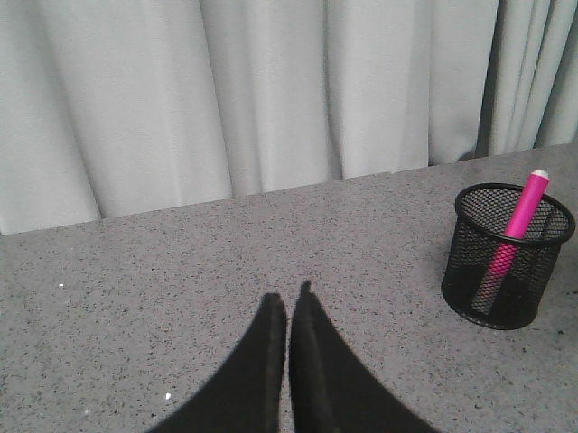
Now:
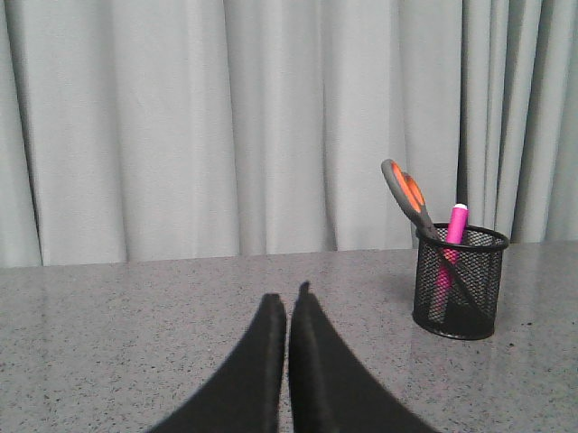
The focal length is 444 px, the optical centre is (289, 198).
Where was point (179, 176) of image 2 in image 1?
[146, 112]
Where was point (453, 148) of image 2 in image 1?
[486, 40]
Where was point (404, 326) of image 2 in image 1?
[428, 302]
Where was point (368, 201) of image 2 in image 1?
[380, 120]
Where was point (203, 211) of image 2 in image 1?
[183, 154]
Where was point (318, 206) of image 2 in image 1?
[320, 130]
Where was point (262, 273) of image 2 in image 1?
[260, 225]
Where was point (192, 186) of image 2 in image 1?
[165, 125]
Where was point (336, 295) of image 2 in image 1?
[348, 257]
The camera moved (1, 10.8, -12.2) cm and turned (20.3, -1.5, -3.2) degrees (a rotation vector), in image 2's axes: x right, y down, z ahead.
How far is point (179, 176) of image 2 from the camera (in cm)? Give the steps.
In image 1: (146, 112)
Lens distortion: small
Corrected for the turn = (146, 112) rotated by (-20.3, 1.5, 3.2) degrees = (160, 264)
Disparity in y = 264 - 176 = 88 px
Pixels from centre = 264 - 198 = 66 px
Depth = (focal length · move down - pixels from centre · move ahead) / disparity = (444 · 10.8 - 66 · (-12.2)) / 88 = (4795.2 - (-805.2)) / 88 = 5600.4 / 88 = 63.6 cm
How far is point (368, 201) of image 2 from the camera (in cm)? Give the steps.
In image 1: (380, 120)
Lens distortion: small
Corrected for the turn = (380, 120) rotated by (-20.3, 1.5, 3.2) degrees = (392, 285)
Disparity in y = 285 - 201 = 84 px
Pixels from centre = 285 - 198 = 87 px
Depth = (focal length · move down - pixels from centre · move ahead) / disparity = (444 · 10.8 - 87 · (-12.2)) / 84 = (4795.2 - (-1061.4)) / 84 = 5856.6 / 84 = 69.7 cm
